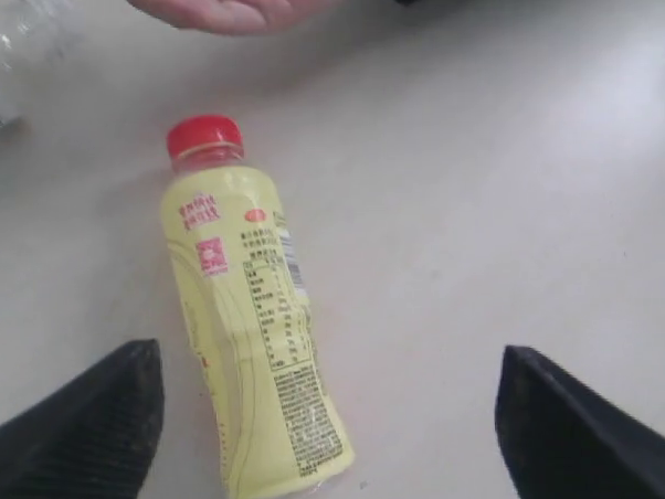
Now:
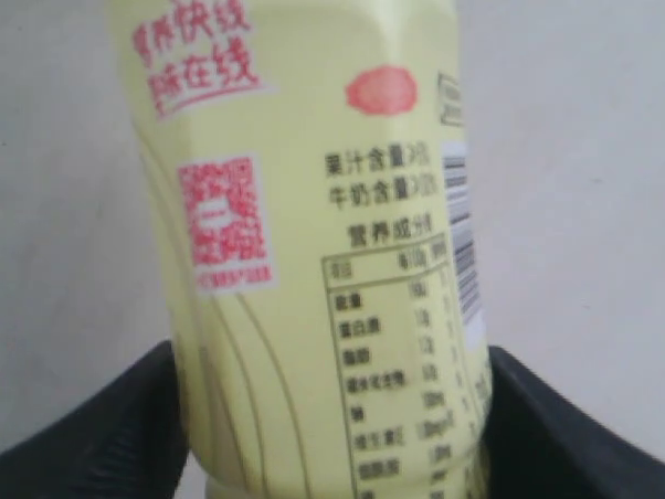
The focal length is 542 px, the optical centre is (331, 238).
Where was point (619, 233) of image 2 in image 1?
[464, 304]
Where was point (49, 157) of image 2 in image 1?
[141, 254]
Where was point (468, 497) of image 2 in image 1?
on the gripper
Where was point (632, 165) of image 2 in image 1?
[467, 265]
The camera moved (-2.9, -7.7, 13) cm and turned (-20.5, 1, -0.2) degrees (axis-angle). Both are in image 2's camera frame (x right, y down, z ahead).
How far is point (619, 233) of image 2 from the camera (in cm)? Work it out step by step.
Same point in image 1: (464, 304)
Lens distortion: small
Without the rotation = (464, 304) rotated by (20.5, -1, 0.2) degrees = (457, 108)
Disparity in x = 457 − 619 = -162 px
Pixels from centre = 457 − 331 = 126 px
Depth = (focal length × move right − pixels from centre × move ahead) ÷ disparity = (542 × (-2.9) − 126 × 13) ÷ (-162) = (-1571.8 − 1638) ÷ (-162) = -3209.8 ÷ (-162) = 19.8 cm
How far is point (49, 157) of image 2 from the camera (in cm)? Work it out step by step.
Same point in image 1: (141, 254)
Lens distortion: small
Without the rotation = (141, 254) rotated by (20.5, -1, 0.2) degrees = (119, 52)
Disparity in y = 52 − 157 = -105 px
Pixels from centre = 52 − 238 = -186 px
Depth = (focal length × move down − pixels from centre × move ahead) ÷ disparity = (542 × (-7.7) − (-186) × 13) ÷ (-105) = (-4173.4 − (-2418)) ÷ (-105) = -1755.4 ÷ (-105) = 16.7 cm
